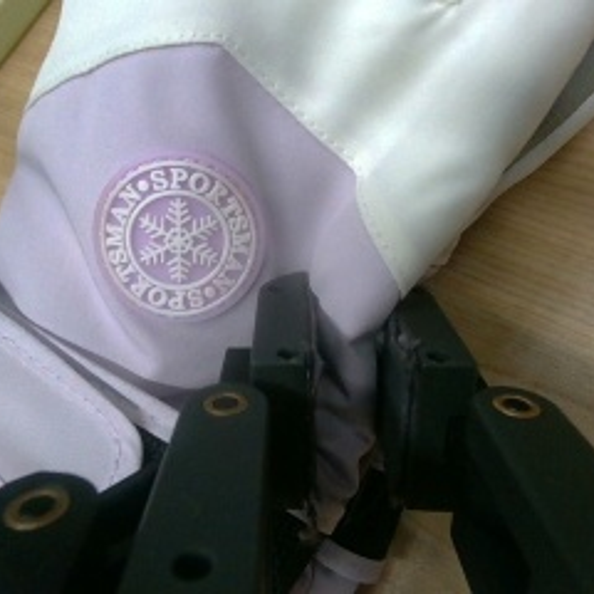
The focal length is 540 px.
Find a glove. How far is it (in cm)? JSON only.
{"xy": [263, 142], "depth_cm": 9.2}
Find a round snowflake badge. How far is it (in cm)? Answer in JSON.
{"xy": [176, 216], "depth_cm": 9.2}
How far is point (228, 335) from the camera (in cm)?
9.7
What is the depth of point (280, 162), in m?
0.093
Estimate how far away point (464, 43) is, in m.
0.084
